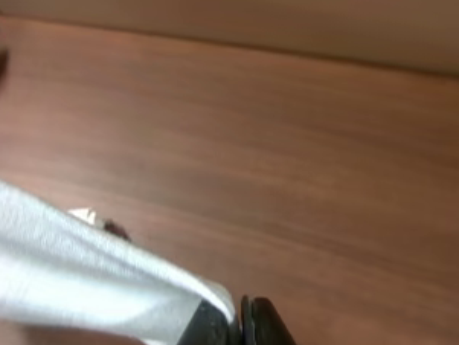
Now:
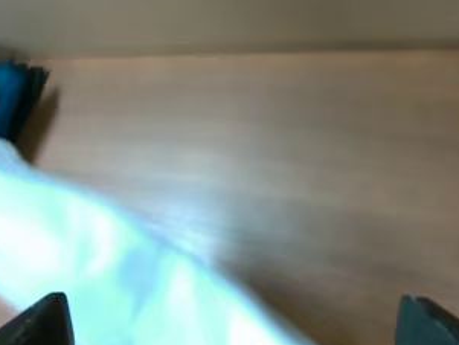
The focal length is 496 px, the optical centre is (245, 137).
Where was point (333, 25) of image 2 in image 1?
[325, 34]
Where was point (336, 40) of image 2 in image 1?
[321, 49]
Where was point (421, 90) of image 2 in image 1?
[394, 104]
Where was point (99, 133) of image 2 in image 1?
[59, 101]
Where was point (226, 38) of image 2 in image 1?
[214, 29]
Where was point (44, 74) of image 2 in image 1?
out of view
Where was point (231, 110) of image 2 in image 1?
[211, 97]
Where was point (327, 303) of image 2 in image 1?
[306, 279]
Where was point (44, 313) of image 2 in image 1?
on the gripper
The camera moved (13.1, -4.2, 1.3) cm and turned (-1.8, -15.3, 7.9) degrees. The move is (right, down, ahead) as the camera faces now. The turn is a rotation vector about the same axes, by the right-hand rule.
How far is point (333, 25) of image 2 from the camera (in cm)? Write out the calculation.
In image 1: (325, 34)
Lens distortion: small
Corrected for the turn = (325, 34) rotated by (1.8, 15.3, -7.9) degrees = (453, -12)
Shift in x = 453 - 333 = 120 px
Pixels from centre = 453 - 245 = 208 px
Depth = (focal length * move right - pixels from centre * move ahead) / shift = (496 * 13.1 - 208 * 1.3) / 120 = (6497.6 - 270.4) / 120 = 6227.2 / 120 = 51.9 cm
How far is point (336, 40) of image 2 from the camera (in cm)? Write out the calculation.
In image 1: (321, 49)
Lens distortion: small
Corrected for the turn = (321, 49) rotated by (1.8, 15.3, -7.9) degrees = (451, 5)
Shift in x = 451 - 336 = 115 px
Pixels from centre = 451 - 245 = 206 px
Depth = (focal length * move right - pixels from centre * move ahead) / shift = (496 * 13.1 - 206 * 1.3) / 115 = (6497.6 - 267.8) / 115 = 6229.8 / 115 = 54.2 cm
